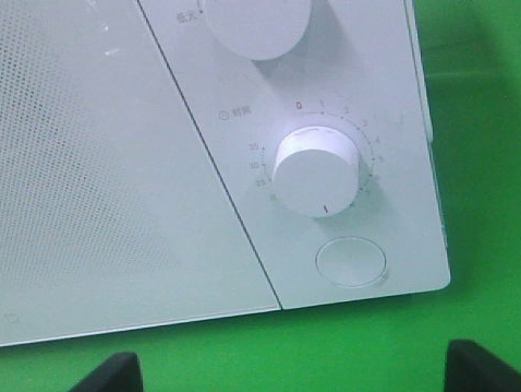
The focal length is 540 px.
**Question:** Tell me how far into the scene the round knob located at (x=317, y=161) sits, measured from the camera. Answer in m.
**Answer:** 0.221 meters

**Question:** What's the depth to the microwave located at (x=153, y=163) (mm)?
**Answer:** 251 millimeters

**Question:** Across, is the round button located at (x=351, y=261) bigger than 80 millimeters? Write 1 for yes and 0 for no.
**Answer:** 0

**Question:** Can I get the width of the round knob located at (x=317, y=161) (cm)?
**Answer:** 3.5 centimeters

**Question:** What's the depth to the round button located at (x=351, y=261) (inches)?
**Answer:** 10.9 inches

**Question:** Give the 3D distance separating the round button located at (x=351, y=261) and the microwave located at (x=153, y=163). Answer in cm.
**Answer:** 10.8 centimeters

